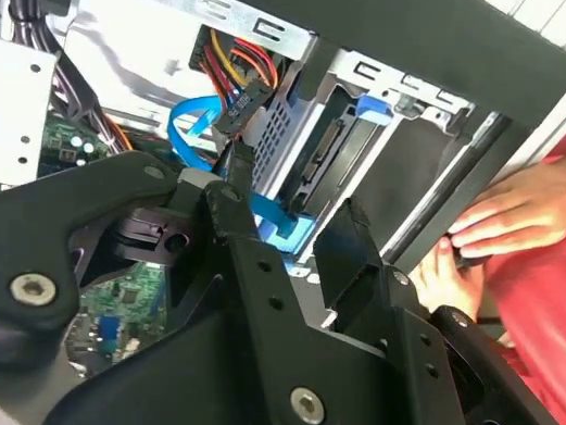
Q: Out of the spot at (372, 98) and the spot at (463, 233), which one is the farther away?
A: Looks like the spot at (463, 233).
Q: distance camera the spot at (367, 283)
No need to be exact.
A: Depth: 13 centimetres.
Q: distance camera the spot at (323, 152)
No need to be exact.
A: I'd say 22 centimetres.
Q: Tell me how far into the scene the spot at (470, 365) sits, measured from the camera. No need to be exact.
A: Close to 11 centimetres.
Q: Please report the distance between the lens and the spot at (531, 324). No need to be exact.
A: 70 centimetres or so.
